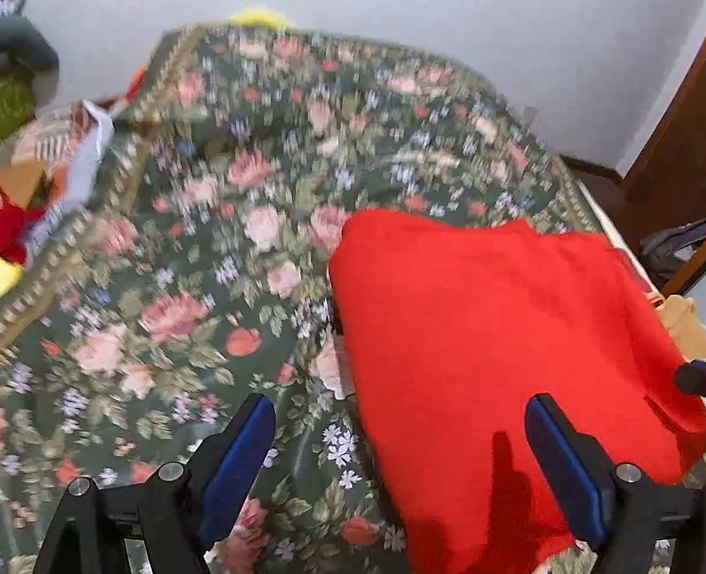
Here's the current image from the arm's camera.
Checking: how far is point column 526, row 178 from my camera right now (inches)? About 18.9 in.
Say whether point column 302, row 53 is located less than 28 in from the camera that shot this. Yes.
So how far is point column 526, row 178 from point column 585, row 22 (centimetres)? About 134.3 cm.
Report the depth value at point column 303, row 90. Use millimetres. About 450 mm.
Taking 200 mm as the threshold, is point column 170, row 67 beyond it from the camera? Yes.
